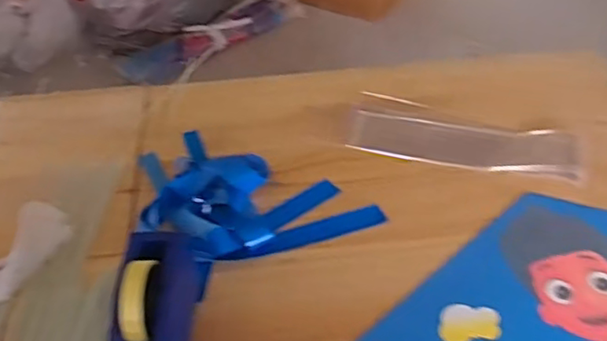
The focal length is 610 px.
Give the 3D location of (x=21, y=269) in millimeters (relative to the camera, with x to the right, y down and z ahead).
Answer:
(-339, 119, 734)

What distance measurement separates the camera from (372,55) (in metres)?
2.062

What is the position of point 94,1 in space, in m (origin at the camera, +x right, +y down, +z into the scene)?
(-0.617, -0.498, 1.805)

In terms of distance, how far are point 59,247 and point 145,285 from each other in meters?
0.219

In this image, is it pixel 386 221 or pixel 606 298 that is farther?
pixel 386 221

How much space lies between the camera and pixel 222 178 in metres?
0.841

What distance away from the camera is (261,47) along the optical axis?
211.7 centimetres

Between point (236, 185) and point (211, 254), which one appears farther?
point (236, 185)

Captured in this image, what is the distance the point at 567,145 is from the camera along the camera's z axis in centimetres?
88.5

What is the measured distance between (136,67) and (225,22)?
0.348 metres

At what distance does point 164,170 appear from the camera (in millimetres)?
867

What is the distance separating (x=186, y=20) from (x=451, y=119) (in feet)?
3.938

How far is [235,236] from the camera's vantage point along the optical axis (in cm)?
75.4

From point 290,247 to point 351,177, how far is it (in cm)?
15.2

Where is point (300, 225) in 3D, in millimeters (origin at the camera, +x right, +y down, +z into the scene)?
(-4, 71, 793)

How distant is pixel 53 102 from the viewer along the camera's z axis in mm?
990

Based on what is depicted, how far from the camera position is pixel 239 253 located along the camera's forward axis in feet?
2.462

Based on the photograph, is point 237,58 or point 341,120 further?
point 237,58

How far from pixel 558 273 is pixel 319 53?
149.0 centimetres

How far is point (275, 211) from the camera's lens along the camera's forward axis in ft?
2.692

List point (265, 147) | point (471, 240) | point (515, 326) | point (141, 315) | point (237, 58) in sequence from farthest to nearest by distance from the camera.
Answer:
1. point (237, 58)
2. point (265, 147)
3. point (471, 240)
4. point (515, 326)
5. point (141, 315)

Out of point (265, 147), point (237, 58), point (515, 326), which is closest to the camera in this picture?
point (515, 326)

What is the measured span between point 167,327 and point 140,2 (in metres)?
1.387
